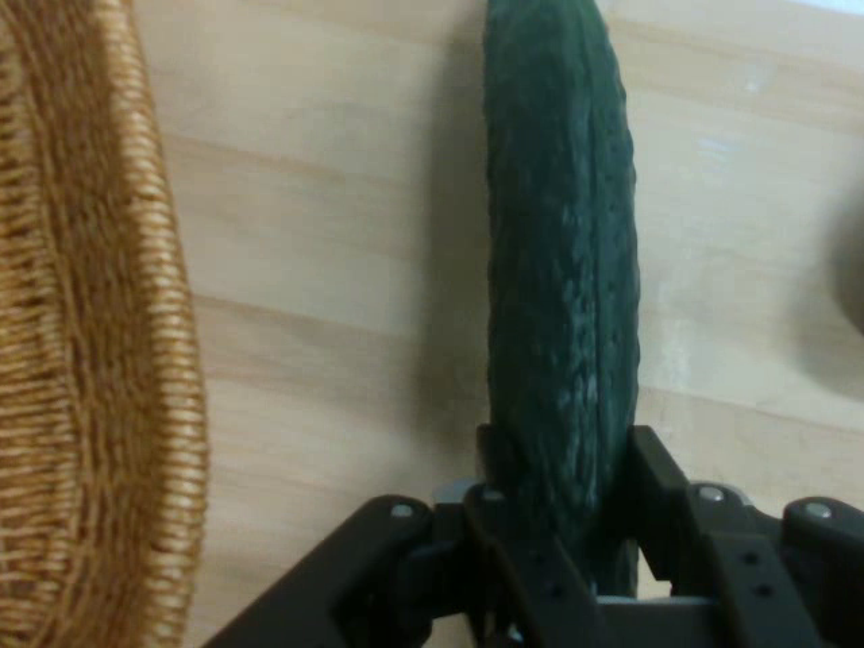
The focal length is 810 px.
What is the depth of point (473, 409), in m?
0.238
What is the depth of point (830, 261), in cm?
25.0
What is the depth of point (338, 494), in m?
0.231
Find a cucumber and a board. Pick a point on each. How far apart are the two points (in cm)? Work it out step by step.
Cucumber: at (560, 269), depth ~ 16.3 cm
Board: at (326, 269), depth ~ 24.1 cm
Offset across the image ~ 5.7 cm
Depth offset = 24.1 - 16.3 = 7.8 cm
Distance = sqrt(offset across the image**2 + depth offset**2) = sqrt(5.7**2 + 7.8**2) = 9.7 cm
